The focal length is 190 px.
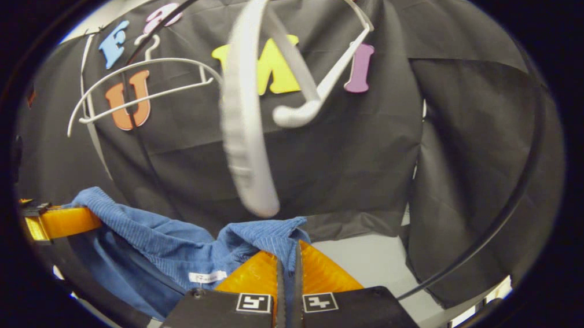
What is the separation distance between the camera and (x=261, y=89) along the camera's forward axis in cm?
74.0

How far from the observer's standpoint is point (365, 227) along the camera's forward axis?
1.310 m

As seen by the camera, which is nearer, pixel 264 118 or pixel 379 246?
pixel 264 118

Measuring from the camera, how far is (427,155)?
0.778 m

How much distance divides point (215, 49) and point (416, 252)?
1681mm

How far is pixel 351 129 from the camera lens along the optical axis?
0.872 m

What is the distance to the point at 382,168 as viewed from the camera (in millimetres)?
1004

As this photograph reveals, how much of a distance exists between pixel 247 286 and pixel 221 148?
2.812ft

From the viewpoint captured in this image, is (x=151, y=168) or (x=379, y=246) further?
(x=379, y=246)

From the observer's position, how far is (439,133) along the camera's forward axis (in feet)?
2.214

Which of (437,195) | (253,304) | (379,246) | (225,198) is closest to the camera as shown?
(253,304)

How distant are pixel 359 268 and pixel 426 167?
0.925m

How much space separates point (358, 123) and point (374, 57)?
14.81 inches

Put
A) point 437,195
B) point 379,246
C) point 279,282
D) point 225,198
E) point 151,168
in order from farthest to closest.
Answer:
point 379,246, point 225,198, point 437,195, point 151,168, point 279,282

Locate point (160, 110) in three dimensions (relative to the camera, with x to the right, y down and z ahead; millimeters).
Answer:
(-610, -308, 714)

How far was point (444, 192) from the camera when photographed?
26.21 inches

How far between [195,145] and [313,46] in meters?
0.734

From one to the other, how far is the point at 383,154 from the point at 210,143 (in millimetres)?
883

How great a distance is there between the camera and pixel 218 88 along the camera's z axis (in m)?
0.714

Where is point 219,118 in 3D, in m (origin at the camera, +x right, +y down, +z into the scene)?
(-0.318, -0.239, 0.785)

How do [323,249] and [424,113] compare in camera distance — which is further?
[323,249]

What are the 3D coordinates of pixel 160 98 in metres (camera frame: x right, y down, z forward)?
(-0.597, -0.372, 0.683)

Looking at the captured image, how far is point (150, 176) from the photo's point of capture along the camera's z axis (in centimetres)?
88.4
